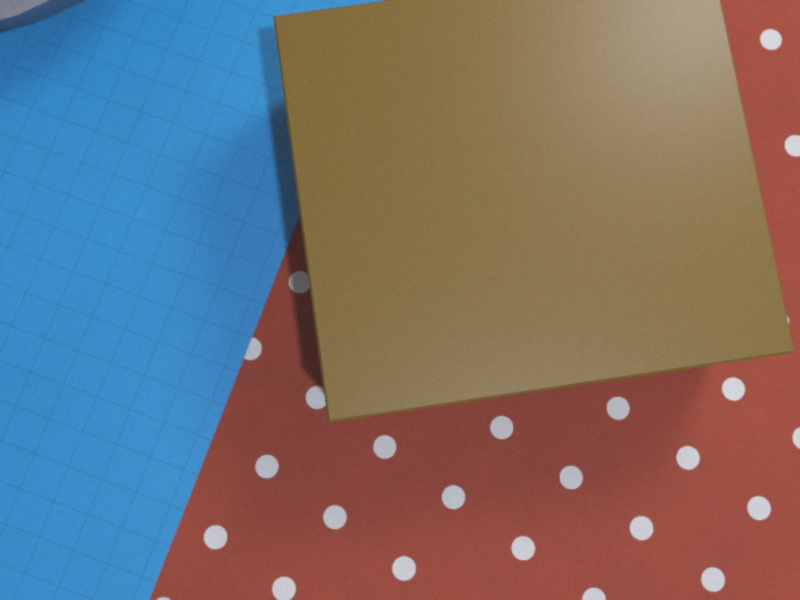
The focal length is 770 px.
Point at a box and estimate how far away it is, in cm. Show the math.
Position in the image: (523, 197)
Endpoints: (301, 219), (751, 151)
Span in the image = sqrt((751 - 301)**2 + (219 - 151)**2) = 455 px
Physical span ~ 15.6 cm
Depth = focal length * physical span / span in the image = 770 * 15.6 / 455 = 26.4 cm
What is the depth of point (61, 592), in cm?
30.9
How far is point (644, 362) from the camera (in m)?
0.254
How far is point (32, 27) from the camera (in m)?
0.338
